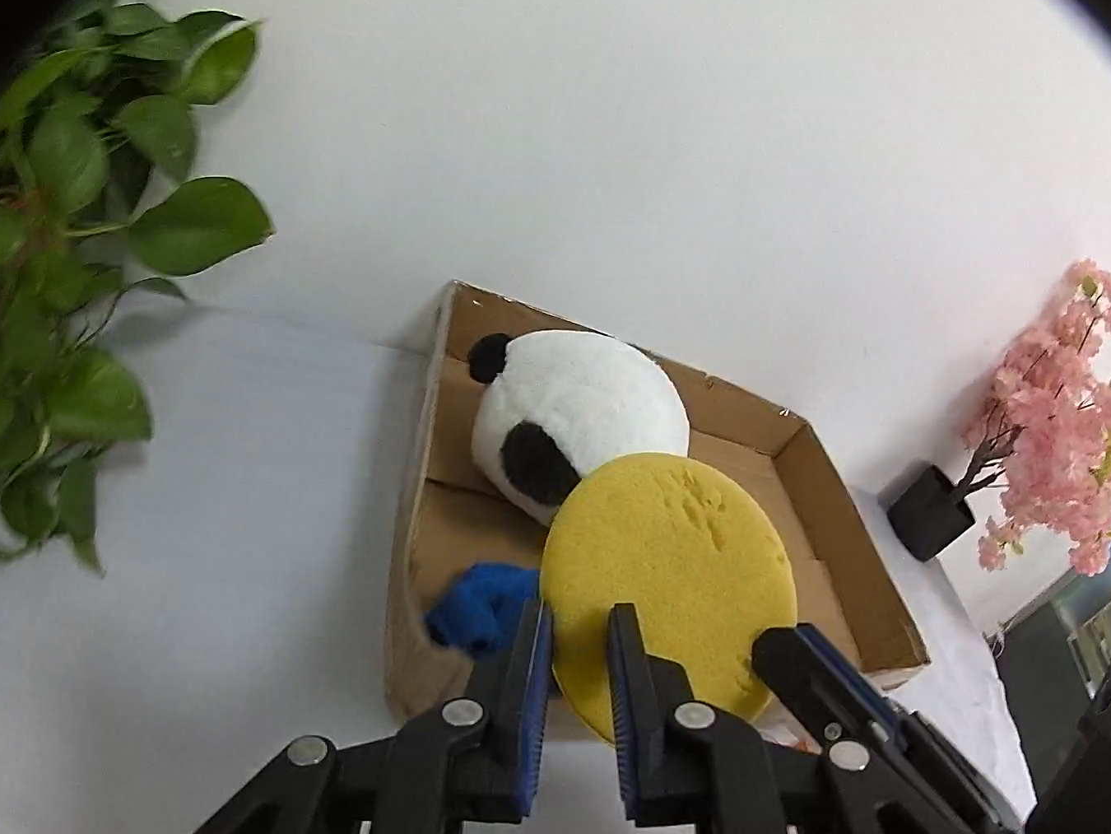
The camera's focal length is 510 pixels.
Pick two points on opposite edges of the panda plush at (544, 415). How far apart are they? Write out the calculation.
True size ~ 13.5 cm
Edges: (471, 452), (653, 361)
Size in the image = sqrt((653 - 471)**2 + (452 - 361)**2) = 203 px
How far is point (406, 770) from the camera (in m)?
0.064
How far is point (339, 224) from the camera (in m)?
0.357
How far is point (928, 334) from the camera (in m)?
0.509
